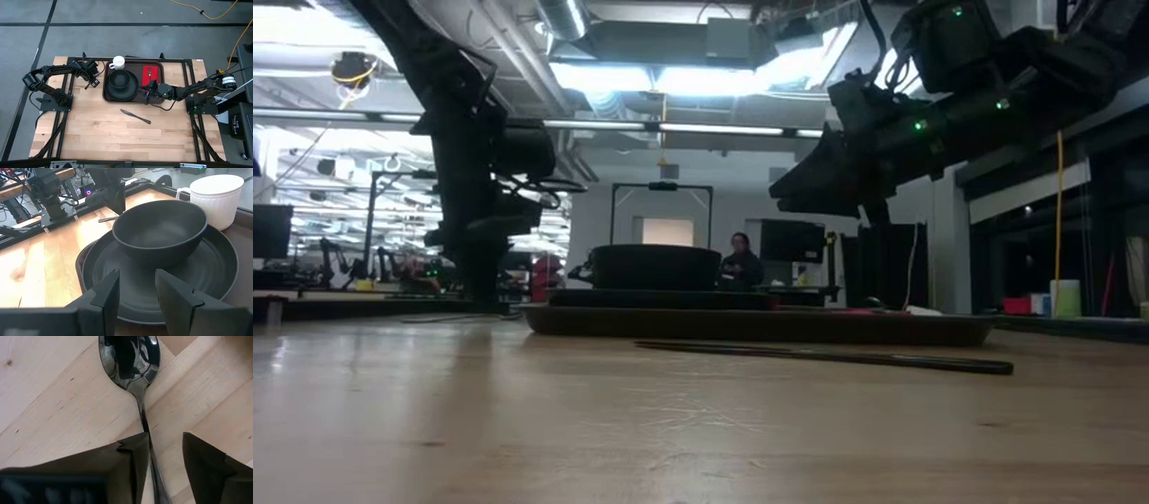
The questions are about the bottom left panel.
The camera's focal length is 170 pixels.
Query: vertical distance from gripper axis to the spoon at <130, 345> (end-effector frame)? Answer in a sentence.
Result: In the gripper frame, the vertical correction needed to align with the spoon at <130, 345> is 5.7 centimetres up.
Query: What's the sideways correction so the jaws line up with the spoon at <130, 345>? Answer in a sentence.
Result: The left/right displacement of the spoon at <130, 345> relative to the tool tip is 1.9 centimetres left.
Query: how far till the fingertips are even with the spoon at <130, 345>
Answer in a sentence.
Result: Along where the gripper points, the separation between its tips and the spoon at <130, 345> is 0.9 centimetres.
